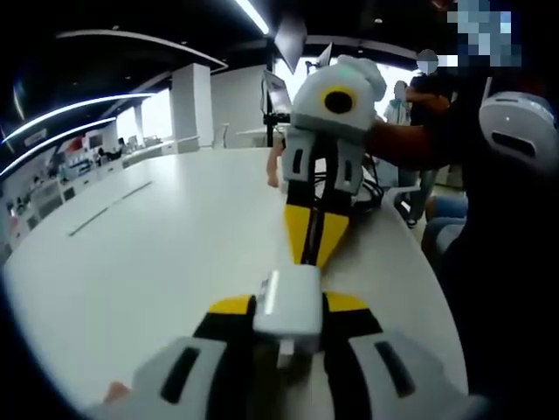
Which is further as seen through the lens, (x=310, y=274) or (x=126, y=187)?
(x=126, y=187)

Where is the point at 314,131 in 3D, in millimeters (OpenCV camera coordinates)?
(29, -76, 167)

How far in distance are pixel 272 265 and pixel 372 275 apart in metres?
0.089

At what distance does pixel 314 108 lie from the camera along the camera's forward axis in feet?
0.453

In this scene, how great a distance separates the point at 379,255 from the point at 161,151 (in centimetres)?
335.5

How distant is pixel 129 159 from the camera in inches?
81.96

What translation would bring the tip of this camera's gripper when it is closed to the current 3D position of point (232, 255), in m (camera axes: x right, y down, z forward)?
(-0.046, -0.006, 0.046)

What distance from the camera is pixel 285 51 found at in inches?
25.52

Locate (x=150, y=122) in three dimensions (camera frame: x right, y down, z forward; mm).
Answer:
(-4160, -2720, 4183)

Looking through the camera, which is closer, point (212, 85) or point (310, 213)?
point (310, 213)

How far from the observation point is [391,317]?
0.100 metres

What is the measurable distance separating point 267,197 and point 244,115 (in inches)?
195.41

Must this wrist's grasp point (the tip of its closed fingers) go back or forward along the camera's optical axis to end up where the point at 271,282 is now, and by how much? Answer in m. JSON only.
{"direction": "back", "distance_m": 0.026}

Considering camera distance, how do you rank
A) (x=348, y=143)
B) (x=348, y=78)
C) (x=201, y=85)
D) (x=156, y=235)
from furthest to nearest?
(x=201, y=85), (x=156, y=235), (x=348, y=143), (x=348, y=78)

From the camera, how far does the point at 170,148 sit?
2649 mm

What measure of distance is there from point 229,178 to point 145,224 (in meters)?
0.215

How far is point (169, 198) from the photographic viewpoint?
310 mm

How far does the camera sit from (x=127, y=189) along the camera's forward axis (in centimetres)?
38.4

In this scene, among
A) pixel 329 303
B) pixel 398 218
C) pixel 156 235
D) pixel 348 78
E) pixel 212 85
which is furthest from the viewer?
pixel 212 85

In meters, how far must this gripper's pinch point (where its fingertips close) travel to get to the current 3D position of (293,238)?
0.034

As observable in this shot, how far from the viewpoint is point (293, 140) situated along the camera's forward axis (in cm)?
16.5

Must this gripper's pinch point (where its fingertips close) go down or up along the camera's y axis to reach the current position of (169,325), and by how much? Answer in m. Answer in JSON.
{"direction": "down", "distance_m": 0.034}

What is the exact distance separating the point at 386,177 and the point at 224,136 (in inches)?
112.48

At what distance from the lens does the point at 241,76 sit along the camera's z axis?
13.048ft

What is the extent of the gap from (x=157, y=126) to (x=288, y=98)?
211.14 inches

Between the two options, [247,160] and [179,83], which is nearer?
[247,160]

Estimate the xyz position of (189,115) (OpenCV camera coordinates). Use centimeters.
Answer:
(-219.7, -218.3, 348.4)
